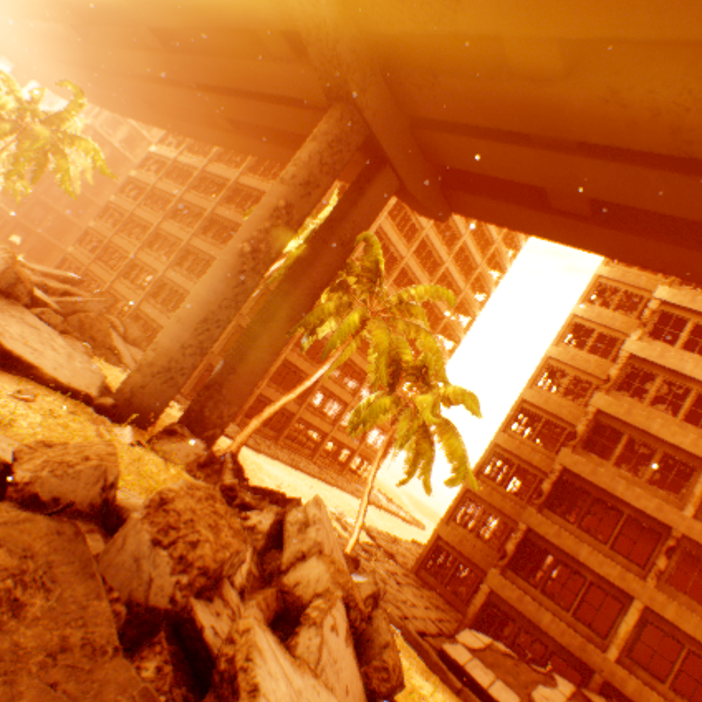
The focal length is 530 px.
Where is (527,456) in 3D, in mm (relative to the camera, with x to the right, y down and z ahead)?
(9685, 5693, 28962)

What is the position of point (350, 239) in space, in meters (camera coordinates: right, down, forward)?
(-0.01, -4.55, 21.21)

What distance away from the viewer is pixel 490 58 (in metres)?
15.9

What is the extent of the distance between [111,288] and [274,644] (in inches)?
1672

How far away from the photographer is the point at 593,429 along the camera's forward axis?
81.4ft

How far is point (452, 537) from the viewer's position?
95.4 ft

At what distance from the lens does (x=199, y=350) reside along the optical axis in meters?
18.4

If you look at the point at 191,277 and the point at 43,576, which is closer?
the point at 43,576

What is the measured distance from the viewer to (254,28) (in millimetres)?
21186

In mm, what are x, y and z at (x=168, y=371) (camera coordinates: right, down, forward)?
(-6069, 643, 17910)

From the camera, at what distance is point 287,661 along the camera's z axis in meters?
5.11

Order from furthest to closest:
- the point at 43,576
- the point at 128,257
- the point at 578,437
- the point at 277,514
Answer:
the point at 128,257
the point at 578,437
the point at 277,514
the point at 43,576

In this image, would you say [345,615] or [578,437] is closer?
[345,615]

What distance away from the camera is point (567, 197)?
18.8 m

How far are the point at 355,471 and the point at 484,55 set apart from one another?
39843 millimetres

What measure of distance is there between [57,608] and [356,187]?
1940 cm

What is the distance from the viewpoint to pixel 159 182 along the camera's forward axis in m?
46.4

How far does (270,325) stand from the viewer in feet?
66.5

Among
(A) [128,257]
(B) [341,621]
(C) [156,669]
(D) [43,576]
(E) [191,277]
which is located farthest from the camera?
(A) [128,257]

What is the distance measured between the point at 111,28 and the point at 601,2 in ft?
113

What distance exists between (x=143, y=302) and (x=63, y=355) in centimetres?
2373

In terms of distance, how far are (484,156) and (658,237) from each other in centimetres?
667

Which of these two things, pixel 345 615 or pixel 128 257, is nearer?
pixel 345 615
